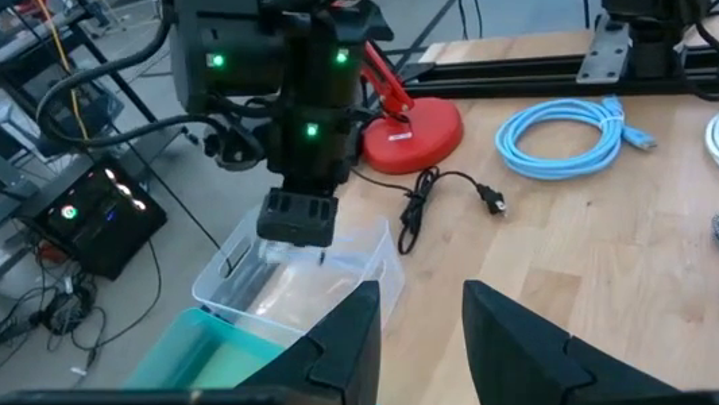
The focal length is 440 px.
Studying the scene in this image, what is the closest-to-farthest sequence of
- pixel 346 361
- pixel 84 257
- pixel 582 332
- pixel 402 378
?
1. pixel 346 361
2. pixel 582 332
3. pixel 402 378
4. pixel 84 257

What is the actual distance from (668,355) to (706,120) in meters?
0.291

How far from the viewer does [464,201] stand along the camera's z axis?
522 millimetres

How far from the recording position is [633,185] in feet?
1.446

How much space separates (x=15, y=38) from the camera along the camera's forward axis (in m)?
2.480

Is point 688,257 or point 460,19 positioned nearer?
point 688,257

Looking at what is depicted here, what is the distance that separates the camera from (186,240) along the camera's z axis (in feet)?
8.181

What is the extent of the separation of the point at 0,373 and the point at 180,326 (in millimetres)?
2560

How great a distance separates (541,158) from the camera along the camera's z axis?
51.7 cm

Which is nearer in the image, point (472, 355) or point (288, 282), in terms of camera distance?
point (472, 355)

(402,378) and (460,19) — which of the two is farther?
(460,19)

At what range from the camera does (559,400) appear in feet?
0.191

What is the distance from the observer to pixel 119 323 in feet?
7.201

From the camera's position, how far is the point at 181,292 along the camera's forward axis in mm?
2176

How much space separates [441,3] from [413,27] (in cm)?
37.1

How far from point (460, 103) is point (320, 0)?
44.8 centimetres

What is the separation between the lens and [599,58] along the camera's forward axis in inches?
22.60

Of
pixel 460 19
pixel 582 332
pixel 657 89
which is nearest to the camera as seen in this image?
pixel 582 332

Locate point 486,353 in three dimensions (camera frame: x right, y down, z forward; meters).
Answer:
(0.026, 0.030, 0.086)

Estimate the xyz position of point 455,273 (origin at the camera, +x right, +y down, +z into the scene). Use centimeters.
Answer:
(10.1, 7.5, 45.2)

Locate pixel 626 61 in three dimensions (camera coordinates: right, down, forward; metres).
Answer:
(0.345, -0.182, 0.552)

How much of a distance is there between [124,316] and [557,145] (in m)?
2.301

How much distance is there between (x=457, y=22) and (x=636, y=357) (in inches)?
125.96
